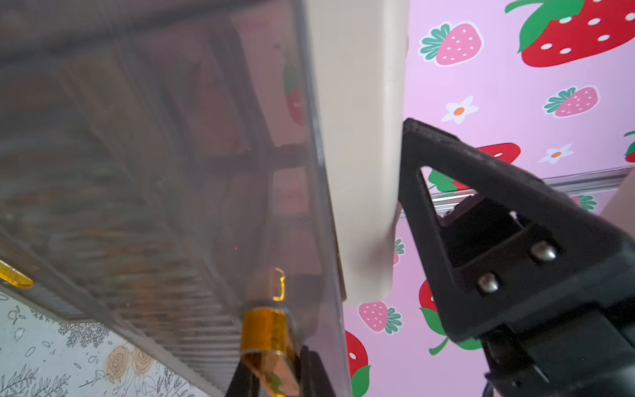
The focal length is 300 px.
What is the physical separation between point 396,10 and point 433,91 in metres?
0.544

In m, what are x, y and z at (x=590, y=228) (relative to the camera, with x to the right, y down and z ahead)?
(0.078, 0.008, 0.098)

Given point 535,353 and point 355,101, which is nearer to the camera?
point 355,101

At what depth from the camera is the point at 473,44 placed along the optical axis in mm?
495

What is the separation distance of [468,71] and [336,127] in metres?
0.548

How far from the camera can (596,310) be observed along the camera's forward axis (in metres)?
0.102

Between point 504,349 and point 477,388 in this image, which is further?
point 477,388

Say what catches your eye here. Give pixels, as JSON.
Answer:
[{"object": "smoky drawer", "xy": [214, 236]}]

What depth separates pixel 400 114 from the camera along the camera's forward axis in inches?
3.20

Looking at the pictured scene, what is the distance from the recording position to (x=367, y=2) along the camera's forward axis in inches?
2.39

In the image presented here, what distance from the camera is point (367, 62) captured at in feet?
0.227

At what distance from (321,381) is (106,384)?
28.3cm

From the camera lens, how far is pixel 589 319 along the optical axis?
4.01 inches

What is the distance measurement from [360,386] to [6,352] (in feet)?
2.052

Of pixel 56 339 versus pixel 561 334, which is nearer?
pixel 561 334

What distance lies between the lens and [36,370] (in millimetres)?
197

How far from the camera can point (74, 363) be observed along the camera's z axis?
0.227m

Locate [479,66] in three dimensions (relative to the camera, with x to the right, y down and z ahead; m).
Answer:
(0.265, -0.206, 0.530)
